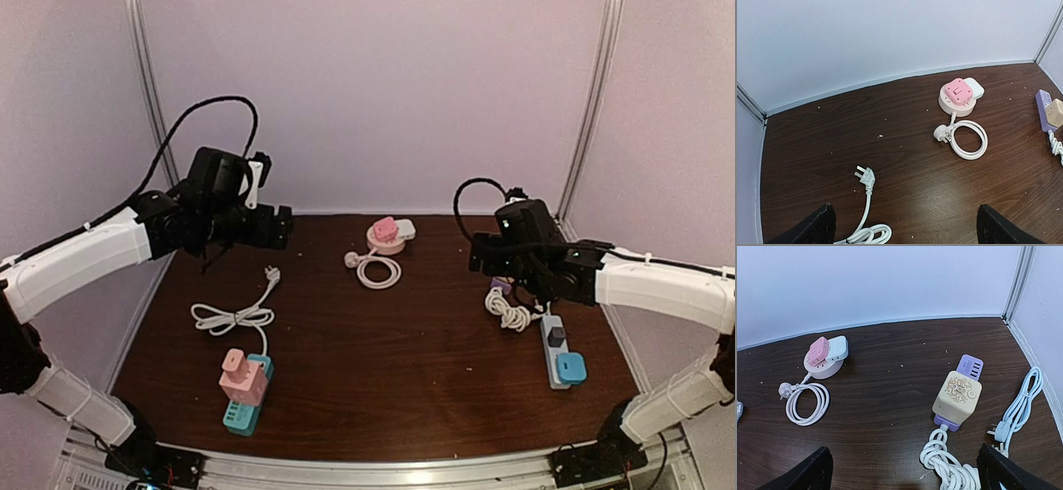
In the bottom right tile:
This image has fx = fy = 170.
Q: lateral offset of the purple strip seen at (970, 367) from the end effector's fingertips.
5 inches to the right, approximately.
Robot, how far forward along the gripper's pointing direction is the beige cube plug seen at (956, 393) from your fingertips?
Something like 5 inches.
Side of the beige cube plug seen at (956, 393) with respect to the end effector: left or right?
I'd say right.
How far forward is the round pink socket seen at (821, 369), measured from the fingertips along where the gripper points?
10 inches more.
